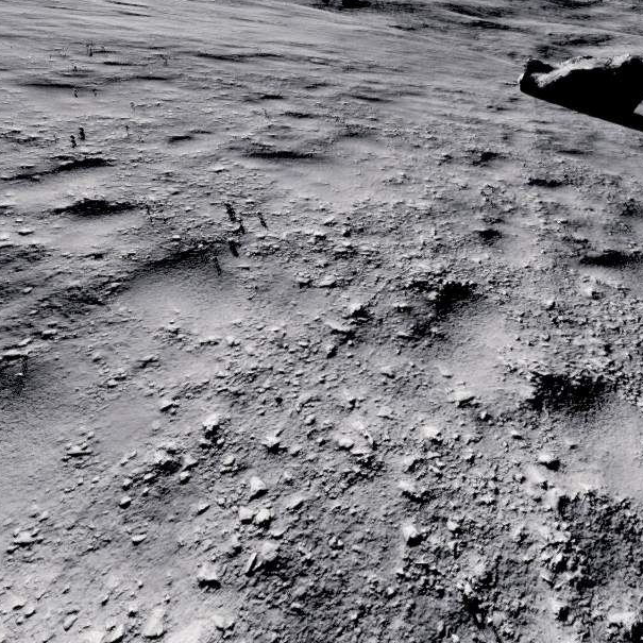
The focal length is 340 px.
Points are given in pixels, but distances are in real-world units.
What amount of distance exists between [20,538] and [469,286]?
3238 mm

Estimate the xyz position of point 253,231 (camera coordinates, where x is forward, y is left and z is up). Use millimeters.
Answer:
(3178, 641, 848)

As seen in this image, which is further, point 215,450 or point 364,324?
point 364,324

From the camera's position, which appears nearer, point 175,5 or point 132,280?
point 132,280

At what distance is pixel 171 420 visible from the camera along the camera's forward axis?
5.97 feet

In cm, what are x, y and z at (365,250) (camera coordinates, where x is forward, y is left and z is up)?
(318, -40, 67)

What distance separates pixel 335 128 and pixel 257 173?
2403 millimetres

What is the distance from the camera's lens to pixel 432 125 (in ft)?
21.3

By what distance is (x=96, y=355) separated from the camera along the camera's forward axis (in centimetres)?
205

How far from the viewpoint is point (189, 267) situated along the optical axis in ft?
8.88

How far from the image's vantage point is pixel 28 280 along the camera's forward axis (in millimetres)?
2416

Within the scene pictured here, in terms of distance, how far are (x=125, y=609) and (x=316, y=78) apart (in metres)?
9.70

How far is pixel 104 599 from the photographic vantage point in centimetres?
129

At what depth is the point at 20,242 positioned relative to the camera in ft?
8.80

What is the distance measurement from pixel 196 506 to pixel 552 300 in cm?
317

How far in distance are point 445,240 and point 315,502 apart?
2842 millimetres

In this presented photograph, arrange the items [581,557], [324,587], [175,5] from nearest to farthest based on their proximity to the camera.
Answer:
1. [324,587]
2. [581,557]
3. [175,5]

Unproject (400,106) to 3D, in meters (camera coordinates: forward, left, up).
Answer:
(7.18, -1.65, 4.53)

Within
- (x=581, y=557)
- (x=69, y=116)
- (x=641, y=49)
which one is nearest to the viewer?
(x=581, y=557)

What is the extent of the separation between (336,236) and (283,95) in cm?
502

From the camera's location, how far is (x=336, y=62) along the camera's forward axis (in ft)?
32.5

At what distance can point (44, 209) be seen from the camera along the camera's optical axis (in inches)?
119
